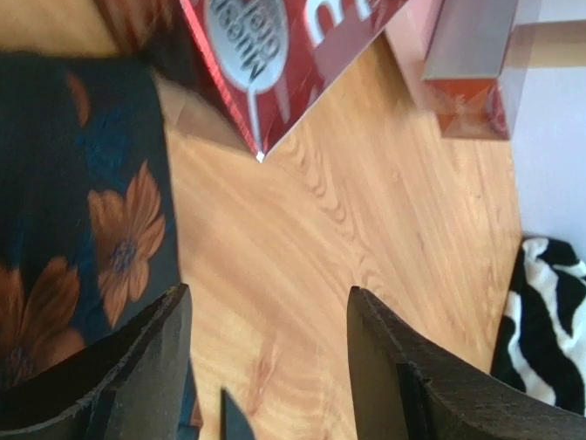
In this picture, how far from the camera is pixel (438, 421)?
7.2 centimeters
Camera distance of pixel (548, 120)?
64.5 centimeters
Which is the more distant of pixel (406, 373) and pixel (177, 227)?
pixel (177, 227)
